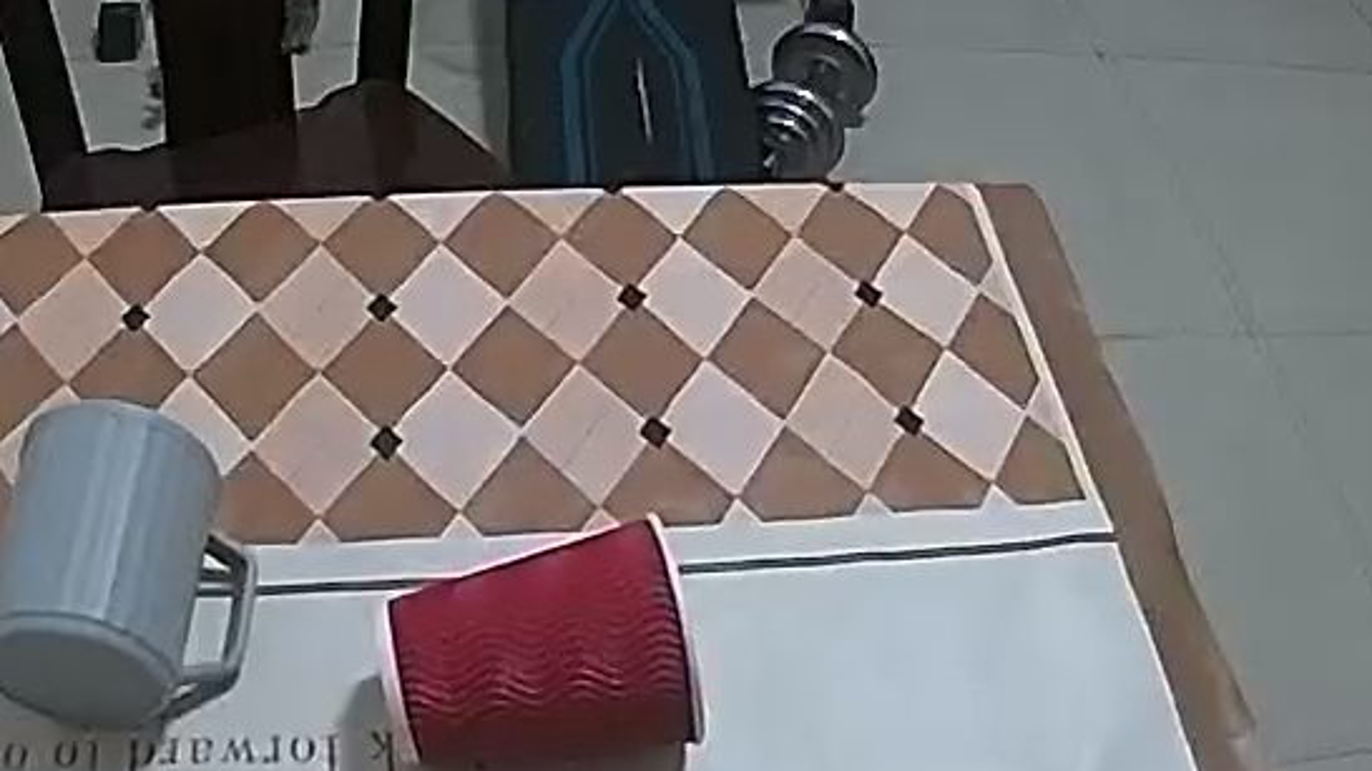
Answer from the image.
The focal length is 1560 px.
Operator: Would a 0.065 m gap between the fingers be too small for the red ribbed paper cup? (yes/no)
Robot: Yes.
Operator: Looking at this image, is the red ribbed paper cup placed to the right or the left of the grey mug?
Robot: Right.
